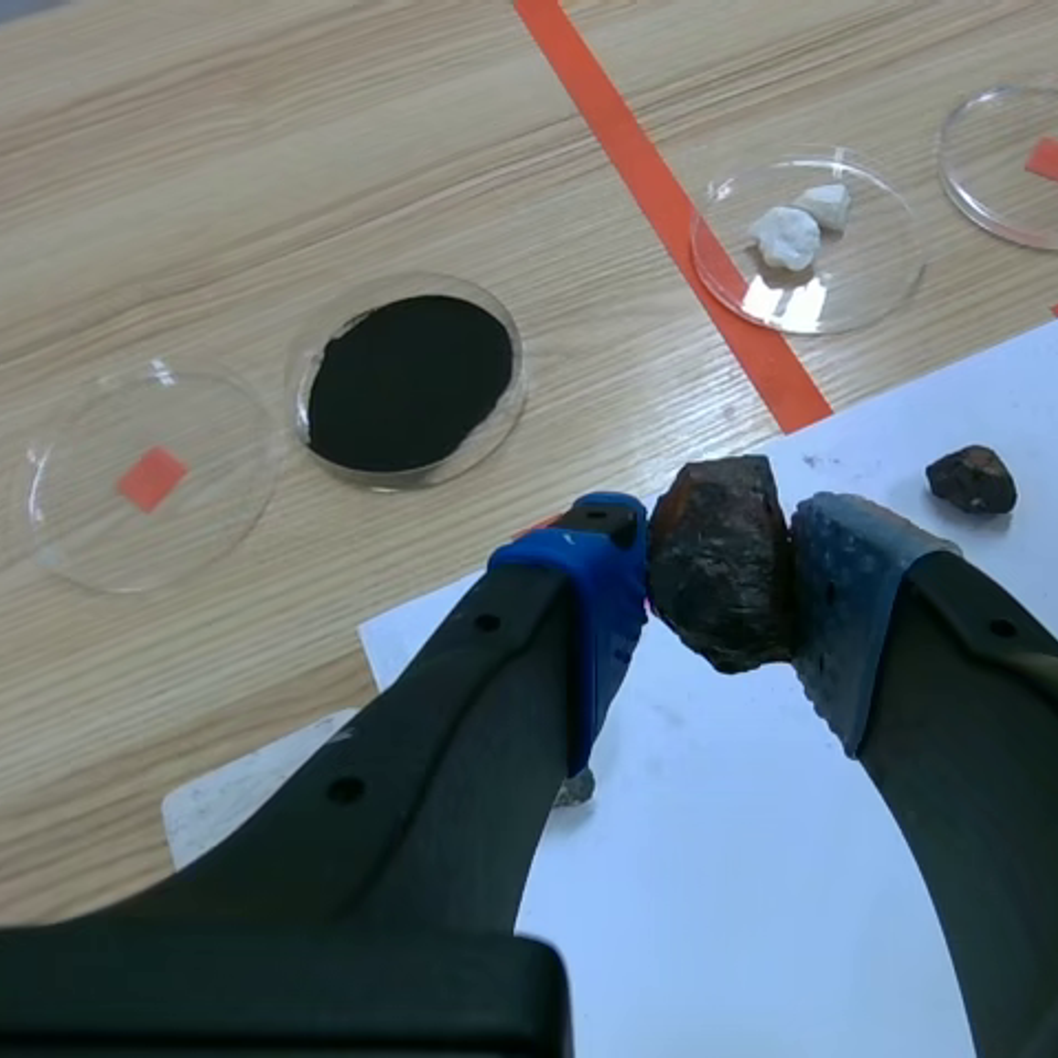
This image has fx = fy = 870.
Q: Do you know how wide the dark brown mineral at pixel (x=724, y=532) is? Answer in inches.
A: Maybe 0.9 in.
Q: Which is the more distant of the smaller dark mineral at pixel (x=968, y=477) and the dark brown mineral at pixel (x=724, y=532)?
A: The smaller dark mineral is the farther one.
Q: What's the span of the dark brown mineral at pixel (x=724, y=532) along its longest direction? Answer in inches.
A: Around 1.3 in long.
